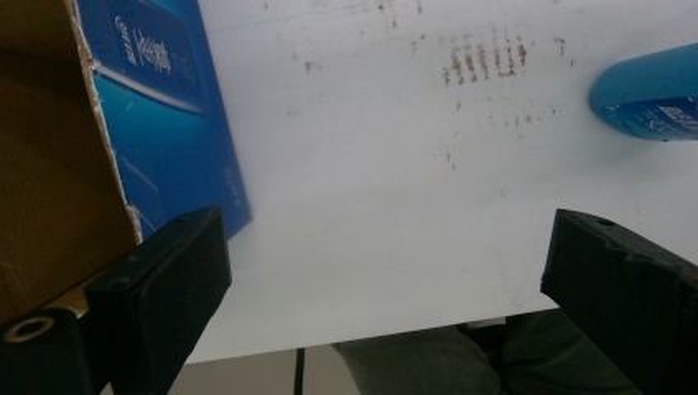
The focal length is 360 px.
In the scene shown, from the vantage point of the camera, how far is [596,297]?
0.077 m

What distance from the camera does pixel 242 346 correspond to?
1.150 ft

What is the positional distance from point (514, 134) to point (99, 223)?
0.341 meters

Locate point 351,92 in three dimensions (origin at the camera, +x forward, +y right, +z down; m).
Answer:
(0.306, 0.002, -0.090)

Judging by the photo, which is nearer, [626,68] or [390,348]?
[626,68]

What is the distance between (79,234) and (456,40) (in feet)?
1.053

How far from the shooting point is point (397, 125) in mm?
312

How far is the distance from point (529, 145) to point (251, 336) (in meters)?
0.316

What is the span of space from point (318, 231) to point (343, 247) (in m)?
0.028

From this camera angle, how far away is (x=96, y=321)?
0.061 m

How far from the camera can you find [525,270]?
338 millimetres

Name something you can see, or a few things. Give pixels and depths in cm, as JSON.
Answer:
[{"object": "bottle", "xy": [651, 89], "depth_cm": 24.6}]

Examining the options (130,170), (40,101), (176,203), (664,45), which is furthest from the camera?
(664,45)

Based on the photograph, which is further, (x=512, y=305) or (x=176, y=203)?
(x=512, y=305)

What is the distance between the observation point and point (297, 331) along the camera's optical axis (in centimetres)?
34.8

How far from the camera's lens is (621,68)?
27.9cm

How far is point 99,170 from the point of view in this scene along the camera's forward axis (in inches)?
10.58

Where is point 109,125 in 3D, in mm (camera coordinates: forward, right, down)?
(152, -103, -31)
